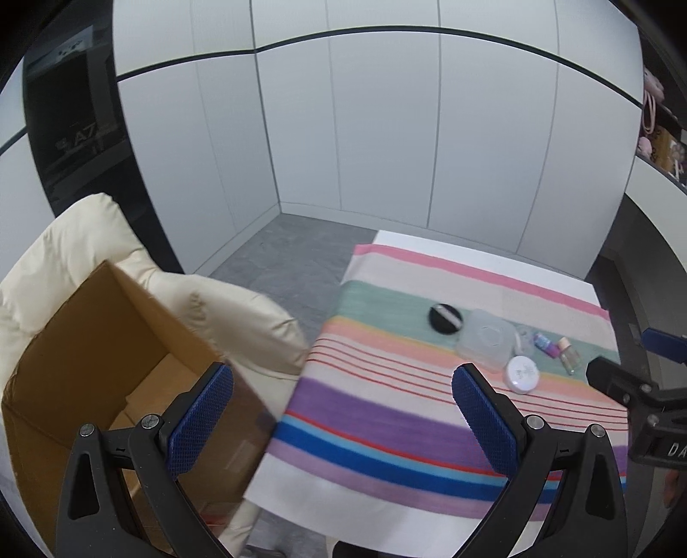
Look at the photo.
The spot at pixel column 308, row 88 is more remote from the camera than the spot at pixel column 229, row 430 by 31 inches.
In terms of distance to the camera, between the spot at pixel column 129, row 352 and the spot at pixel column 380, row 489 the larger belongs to the spot at pixel column 129, row 352.
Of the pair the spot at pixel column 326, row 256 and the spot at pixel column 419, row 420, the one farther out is the spot at pixel column 326, row 256.
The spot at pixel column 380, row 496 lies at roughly 9 inches from the camera.
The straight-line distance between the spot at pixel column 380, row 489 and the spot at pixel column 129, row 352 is 16 inches.
